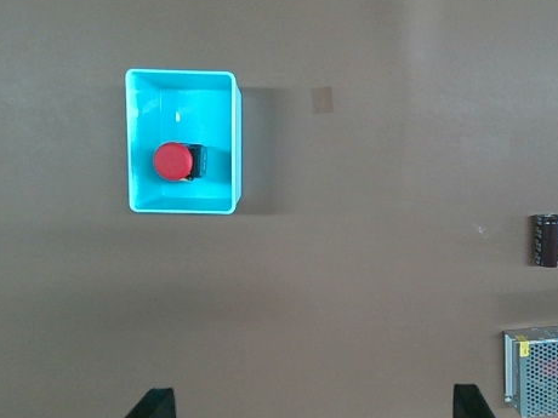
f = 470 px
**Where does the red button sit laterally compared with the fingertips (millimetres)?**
left by 166

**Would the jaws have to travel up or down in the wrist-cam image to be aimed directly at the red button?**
up

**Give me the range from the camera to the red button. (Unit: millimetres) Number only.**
469

